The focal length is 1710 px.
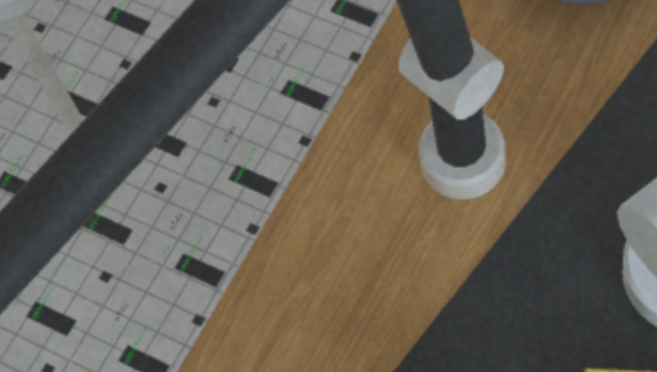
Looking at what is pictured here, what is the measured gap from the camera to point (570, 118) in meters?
1.543

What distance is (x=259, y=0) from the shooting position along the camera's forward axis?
107.8 cm

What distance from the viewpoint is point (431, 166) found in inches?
59.09

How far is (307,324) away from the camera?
4.880ft
